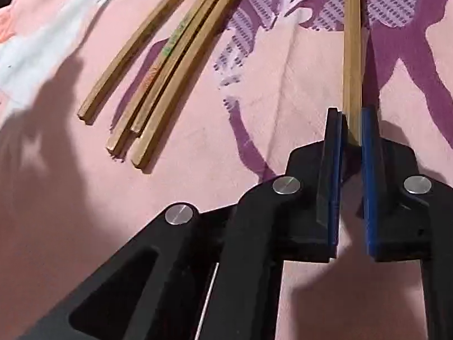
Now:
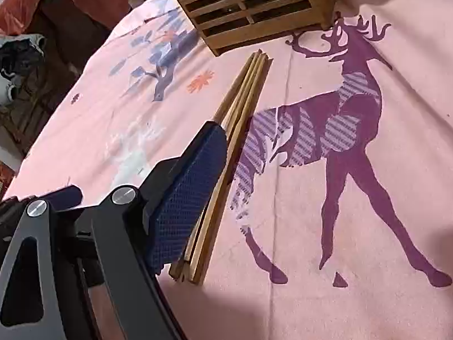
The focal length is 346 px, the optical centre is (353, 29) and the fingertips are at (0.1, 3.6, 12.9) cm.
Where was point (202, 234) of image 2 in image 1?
[165, 99]
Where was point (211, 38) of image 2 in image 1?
out of view
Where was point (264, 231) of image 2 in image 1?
[261, 112]
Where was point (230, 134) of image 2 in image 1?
out of view
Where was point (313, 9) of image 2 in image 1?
out of view
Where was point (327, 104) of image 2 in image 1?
out of view
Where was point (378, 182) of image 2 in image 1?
[440, 79]
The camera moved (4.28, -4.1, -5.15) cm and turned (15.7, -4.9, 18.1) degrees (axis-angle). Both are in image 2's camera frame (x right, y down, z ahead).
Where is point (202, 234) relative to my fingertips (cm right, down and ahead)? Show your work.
Same point in image 1: (165, 99)
Lens distortion: too large to triangulate
Depth ≈ 17.6 cm
Right of the camera ≈ -9.6 cm
Down from the camera ≈ 13.0 cm
From the fingertips = (right, down, depth) - fingertips = (-9.6, 13.0, 17.6) - (0.1, 3.6, 12.9) = (-9.7, 9.4, 4.7) cm
Between the fingers? no
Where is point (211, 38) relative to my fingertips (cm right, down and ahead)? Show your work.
Same point in image 1: out of view, so can't triangulate
Depth ≈ 34.5 cm
Right of the camera ≈ -15.0 cm
Down from the camera ≈ 0.9 cm
From the fingertips = (right, down, depth) - fingertips = (-15.0, 0.9, 34.5) - (0.1, 3.6, 12.9) = (-15.1, -2.7, 21.6) cm
Between the fingers? no
